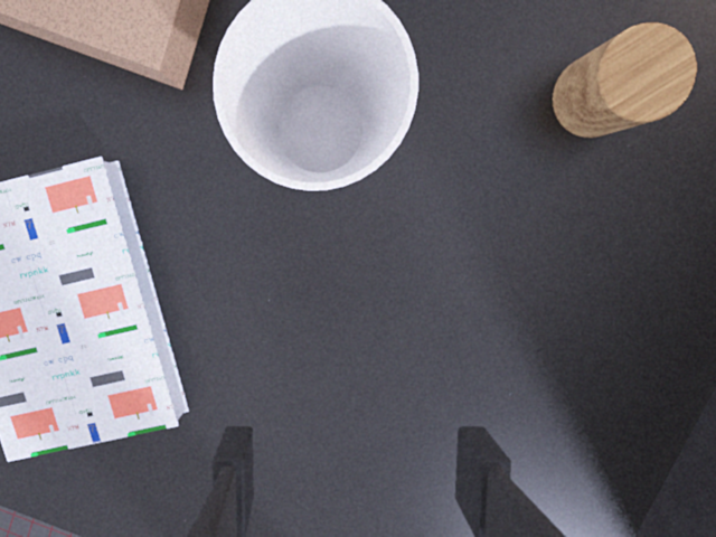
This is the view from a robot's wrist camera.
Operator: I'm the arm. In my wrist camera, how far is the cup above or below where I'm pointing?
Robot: up: 13.5cm
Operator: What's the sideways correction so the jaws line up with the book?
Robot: left: 17.3cm
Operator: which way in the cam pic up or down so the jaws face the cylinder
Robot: up
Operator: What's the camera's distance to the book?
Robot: 28.7cm
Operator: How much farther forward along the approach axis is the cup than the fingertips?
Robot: 19.7cm
